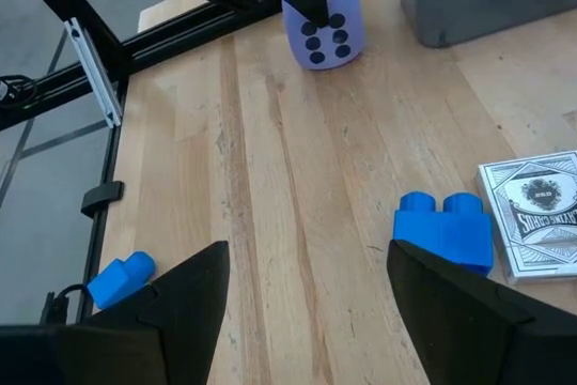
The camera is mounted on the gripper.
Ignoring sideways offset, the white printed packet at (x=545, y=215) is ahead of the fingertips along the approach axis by 0.121 m.
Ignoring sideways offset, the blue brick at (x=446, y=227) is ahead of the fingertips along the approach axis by 0.125 m.
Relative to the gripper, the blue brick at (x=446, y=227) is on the right.
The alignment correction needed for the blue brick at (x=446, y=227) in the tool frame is 0.111 m right and 0.051 m down.
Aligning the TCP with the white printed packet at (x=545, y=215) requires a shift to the right.
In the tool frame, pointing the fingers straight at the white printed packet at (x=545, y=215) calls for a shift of 0.177 m right and 0.041 m down.
